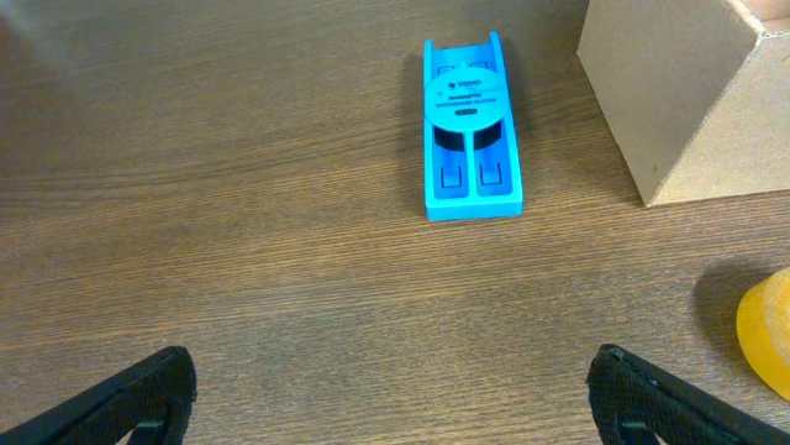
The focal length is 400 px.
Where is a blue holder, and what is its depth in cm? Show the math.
Location: (469, 129)
Edge pixels: (423, 129), (513, 123)
Span in pixels = √((513 - 423)² + (129 - 123)²) = 90 px
Real span ≈ 5.2 cm
Depth = focal length · real span / span in pixels = 400 · 5.2 / 90 = 23.1 cm
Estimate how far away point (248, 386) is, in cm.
20.3
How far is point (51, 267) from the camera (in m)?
0.264
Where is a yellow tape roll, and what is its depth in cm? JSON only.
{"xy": [768, 326], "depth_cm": 16.2}
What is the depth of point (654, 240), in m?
0.206
